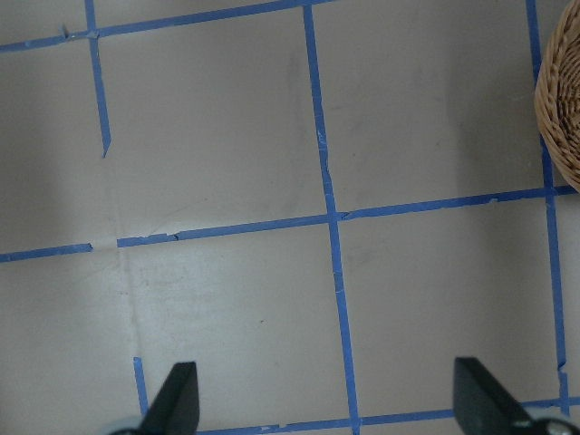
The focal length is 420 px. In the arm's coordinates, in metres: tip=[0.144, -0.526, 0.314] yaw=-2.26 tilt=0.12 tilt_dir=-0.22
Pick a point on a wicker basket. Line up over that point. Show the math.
Wicker basket: at (558, 131)
Spot straight below the gripper: (319, 267)
Error right in the picture ≈ 0.221 m
Error up in the picture ≈ 0.129 m
Picture right, in the arm's axes = (cos(yaw), sin(yaw)) = (cos(-2.26), sin(-2.26)) = (-0.636, -0.772)
Picture up, in the arm's axes = (-sin(yaw), cos(yaw)) = (0.772, -0.636)
Move = error right * picture right + error up * picture up = 0.221 * (-0.636, -0.772) + 0.129 * (0.772, -0.636) = (-0.041, -0.253) m
New position = tip + move = (0.144, -0.526) + (-0.041, -0.253) = (0.103, -0.779) m
Distance to move = sqrt((-0.041)^2 + (-0.253)^2) = 0.256 m
Lined up to begin with (within 0.02 m)? 0.256 >= 0.02, so no
